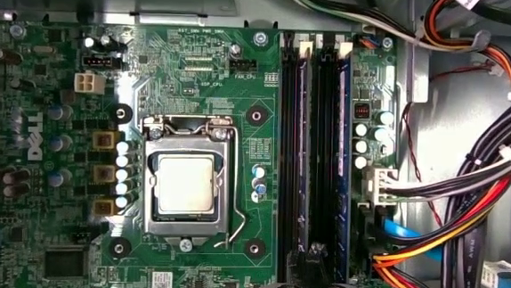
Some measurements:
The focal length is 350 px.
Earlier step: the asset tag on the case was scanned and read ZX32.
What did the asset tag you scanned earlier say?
The asset tag read ZX32.
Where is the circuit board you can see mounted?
It is mounted inside a grey metal computer case.
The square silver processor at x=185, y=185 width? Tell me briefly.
The square silver processor at x=185, y=185 measures 3.1 cm across.
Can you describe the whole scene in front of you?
I'm looking down into an open computer with a circuit board fixed inside a metal case. A square silver processor sits in its socket, with memory slots to its right. Bundles of coloured cables run along the right side.
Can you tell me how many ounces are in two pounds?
There are 32 ounces in two pounds.
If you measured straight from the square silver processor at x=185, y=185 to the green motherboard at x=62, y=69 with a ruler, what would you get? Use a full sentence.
The distance from the square silver processor at x=185, y=185 to the green motherboard at x=62, y=69 is 9.3 cm.
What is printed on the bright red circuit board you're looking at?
The board is green, and it says DELL.
